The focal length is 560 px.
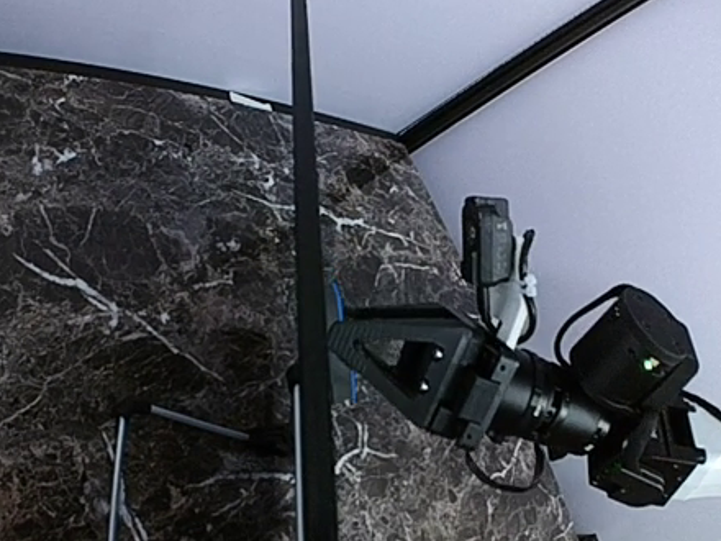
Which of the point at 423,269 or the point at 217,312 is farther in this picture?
the point at 423,269

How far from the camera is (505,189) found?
875 mm

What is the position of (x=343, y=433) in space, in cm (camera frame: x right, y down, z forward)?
(-1.4, 13.7, 46.1)

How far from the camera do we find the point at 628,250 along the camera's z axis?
0.77 metres

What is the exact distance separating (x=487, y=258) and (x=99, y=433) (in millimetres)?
253

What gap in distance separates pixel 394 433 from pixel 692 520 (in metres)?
0.57

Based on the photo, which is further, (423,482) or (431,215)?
(431,215)

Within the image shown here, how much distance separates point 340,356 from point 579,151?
25.05 inches

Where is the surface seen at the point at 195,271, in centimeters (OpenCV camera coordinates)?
(-12.6, 0.0, 41.7)

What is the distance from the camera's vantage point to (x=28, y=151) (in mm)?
342

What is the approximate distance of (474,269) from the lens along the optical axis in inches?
13.27

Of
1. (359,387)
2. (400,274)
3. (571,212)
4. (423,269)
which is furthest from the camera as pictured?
(571,212)

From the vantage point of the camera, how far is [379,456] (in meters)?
0.48

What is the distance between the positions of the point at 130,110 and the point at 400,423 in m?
0.38

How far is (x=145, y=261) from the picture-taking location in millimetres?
383

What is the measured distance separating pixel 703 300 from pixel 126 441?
75.5 centimetres

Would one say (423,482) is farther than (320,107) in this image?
No

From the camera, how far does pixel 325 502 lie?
0.09 metres

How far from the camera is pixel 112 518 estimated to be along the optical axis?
0.901ft

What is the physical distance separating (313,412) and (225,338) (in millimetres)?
320

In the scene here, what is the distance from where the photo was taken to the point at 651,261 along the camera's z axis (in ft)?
2.47

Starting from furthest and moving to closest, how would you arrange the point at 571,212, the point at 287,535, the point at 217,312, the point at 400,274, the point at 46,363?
the point at 571,212, the point at 400,274, the point at 217,312, the point at 287,535, the point at 46,363

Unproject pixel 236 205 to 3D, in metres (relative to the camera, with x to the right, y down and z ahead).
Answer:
(-0.110, -0.059, 0.493)
